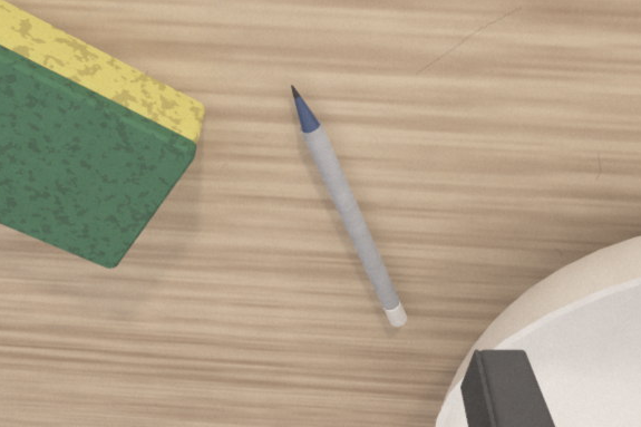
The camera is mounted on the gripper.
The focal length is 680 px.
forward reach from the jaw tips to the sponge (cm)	8.0
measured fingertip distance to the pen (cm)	11.4
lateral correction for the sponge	left
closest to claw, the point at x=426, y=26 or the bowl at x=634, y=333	point at x=426, y=26
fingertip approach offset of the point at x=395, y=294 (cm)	8.7
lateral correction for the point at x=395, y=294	right
